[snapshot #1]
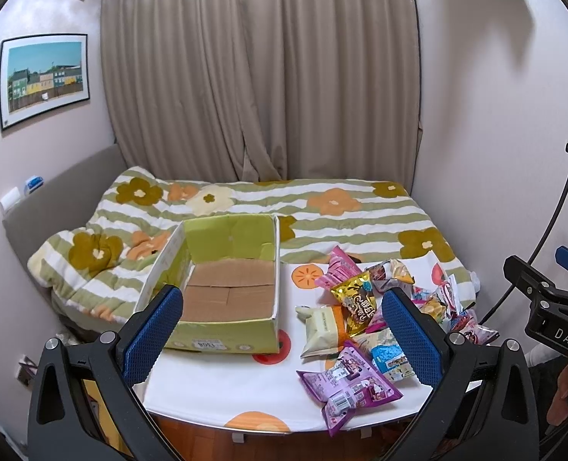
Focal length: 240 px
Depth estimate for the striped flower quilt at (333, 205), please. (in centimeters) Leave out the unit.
124.0
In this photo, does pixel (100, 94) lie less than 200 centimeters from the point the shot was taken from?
Yes.
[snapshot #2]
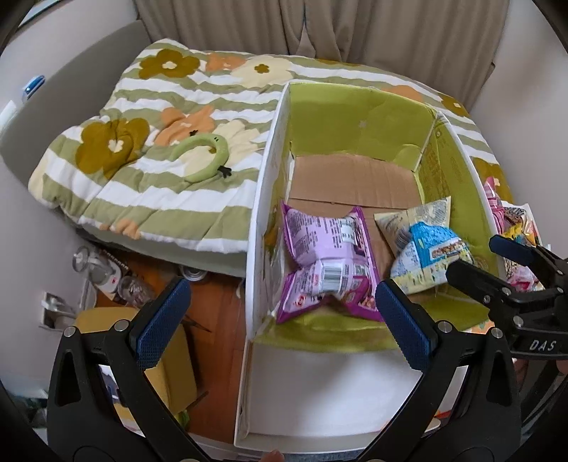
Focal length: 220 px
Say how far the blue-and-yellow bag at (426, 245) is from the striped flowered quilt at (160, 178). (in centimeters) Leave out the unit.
63.6
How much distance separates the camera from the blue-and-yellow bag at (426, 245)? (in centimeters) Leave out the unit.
19.9
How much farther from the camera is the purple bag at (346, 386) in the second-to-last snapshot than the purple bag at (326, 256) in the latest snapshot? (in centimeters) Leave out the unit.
8.8
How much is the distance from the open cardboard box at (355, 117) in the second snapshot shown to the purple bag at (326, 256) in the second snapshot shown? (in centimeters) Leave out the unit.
23.3
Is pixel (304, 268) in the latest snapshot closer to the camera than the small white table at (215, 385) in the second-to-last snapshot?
Yes.
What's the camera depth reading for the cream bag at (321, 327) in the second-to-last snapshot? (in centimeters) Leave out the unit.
39.8
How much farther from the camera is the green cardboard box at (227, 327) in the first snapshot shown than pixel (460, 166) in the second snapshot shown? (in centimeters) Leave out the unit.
11.8
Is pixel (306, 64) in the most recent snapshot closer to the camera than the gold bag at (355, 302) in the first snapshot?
No.
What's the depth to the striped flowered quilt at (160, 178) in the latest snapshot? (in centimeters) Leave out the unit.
55.0
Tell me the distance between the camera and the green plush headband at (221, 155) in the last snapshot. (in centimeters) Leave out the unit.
57.2
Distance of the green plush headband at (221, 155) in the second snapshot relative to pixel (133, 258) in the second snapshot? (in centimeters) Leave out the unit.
84.8
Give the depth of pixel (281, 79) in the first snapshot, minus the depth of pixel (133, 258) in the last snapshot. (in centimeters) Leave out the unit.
24.4
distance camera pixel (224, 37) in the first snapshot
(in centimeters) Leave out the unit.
104.6
